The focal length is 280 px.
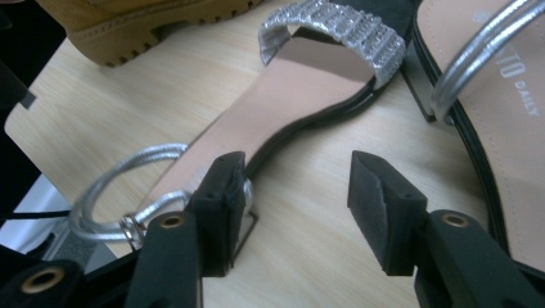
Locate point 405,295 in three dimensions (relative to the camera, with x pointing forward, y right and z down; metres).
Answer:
(0.143, 0.069, 0.073)

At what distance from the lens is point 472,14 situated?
0.421 ft

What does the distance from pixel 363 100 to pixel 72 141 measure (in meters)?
0.305

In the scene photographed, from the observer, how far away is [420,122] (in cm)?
17.0

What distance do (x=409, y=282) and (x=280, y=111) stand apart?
130mm

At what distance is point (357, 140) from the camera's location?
18.2 centimetres

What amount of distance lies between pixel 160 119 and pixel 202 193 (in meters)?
0.211

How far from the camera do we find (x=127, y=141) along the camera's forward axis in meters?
0.270

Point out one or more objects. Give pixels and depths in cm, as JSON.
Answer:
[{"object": "silver ankle strap", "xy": [118, 193], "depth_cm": 25.1}]

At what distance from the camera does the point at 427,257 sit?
0.067 metres

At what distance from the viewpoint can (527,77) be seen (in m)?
0.117

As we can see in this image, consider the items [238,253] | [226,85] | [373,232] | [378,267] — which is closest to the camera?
[373,232]

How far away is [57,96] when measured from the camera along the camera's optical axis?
350 millimetres

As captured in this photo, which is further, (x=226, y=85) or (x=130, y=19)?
(x=130, y=19)

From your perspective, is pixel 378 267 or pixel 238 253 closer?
pixel 378 267

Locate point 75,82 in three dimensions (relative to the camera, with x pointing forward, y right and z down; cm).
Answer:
(34.5, -24.5, -8.9)

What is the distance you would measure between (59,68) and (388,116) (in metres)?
0.418

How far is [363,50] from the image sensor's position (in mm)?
166
